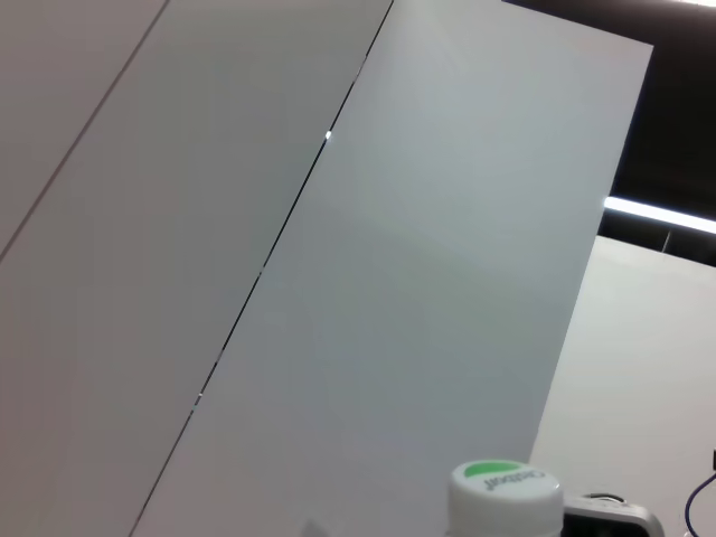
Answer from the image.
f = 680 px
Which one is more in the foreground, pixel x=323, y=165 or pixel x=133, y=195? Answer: pixel x=133, y=195
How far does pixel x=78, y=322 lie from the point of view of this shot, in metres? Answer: 0.594
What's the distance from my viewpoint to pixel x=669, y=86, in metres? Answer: 2.980
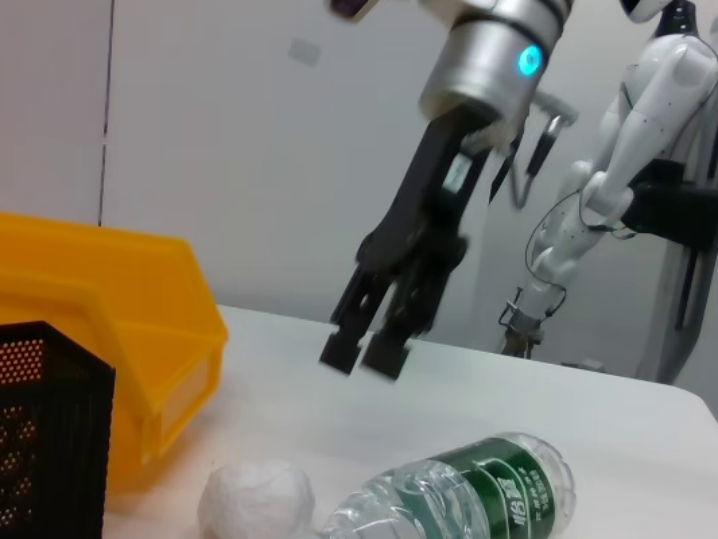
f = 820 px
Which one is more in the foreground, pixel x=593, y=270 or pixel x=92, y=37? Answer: pixel x=92, y=37
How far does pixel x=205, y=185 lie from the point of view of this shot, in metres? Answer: 0.855
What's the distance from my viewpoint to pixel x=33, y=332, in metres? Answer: 0.372
